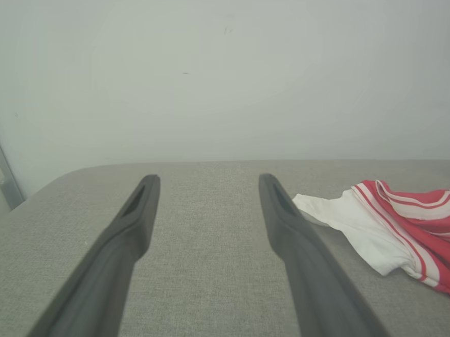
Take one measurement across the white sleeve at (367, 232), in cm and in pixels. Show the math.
True size ≈ 13.1 cm
Edges: (321, 198), (411, 266)
Size in pixels = √((411 - 321)² + (266 - 198)²) = 113 px
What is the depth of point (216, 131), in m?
0.69
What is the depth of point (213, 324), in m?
0.22
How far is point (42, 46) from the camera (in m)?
0.63
